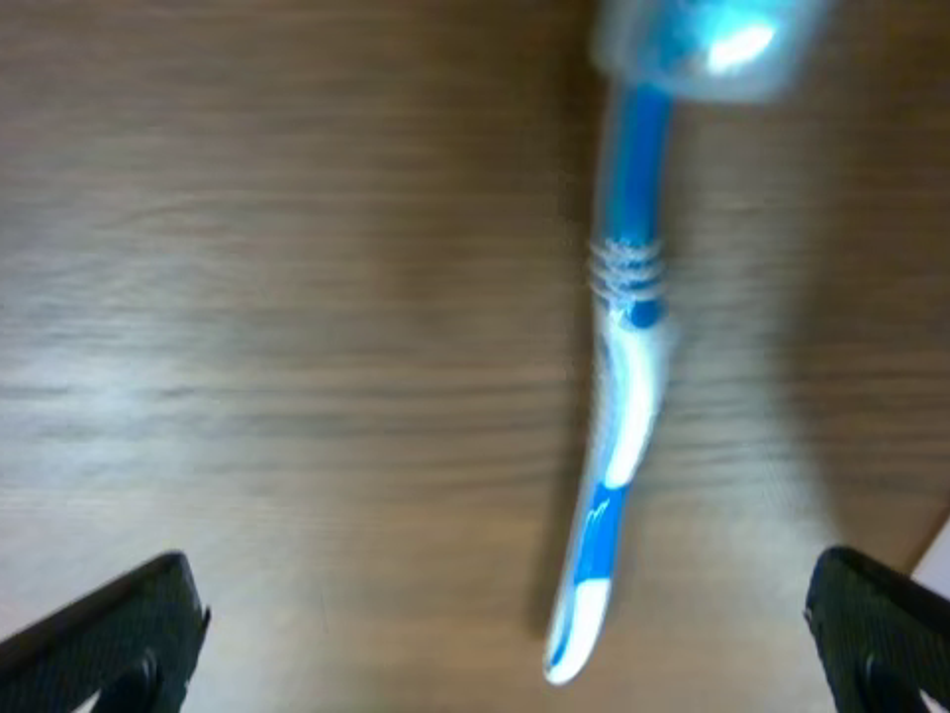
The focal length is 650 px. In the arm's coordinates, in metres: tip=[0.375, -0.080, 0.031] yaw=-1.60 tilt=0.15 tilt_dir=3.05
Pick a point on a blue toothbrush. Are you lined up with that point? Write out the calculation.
Blue toothbrush: at (683, 48)
Spot straight below the gripper: (510, 416)
Error right in the image: about 0.020 m
Error up in the image: about 0.070 m
Image right, in the arm's axes = (cos(yaw), sin(yaw)) = (cos(-1.60), sin(-1.60)) = (-0.029, -1.000)
Image up, in the arm's axes = (-sin(yaw), cos(yaw)) = (1.000, -0.029)
Move = error right * image right + error up * image up = 0.020 * (-0.029, -1.000) + 0.070 * (1.000, -0.029) = (0.069, -0.022) m
New position = tip + move = (0.375, -0.080) + (0.069, -0.022) = (0.444, -0.102) m
Length of the move = sqrt(0.069^2 + (-0.022)^2) = 0.072 m
Lined up (within 0.02 m)? 0.072 >= 0.02, so no
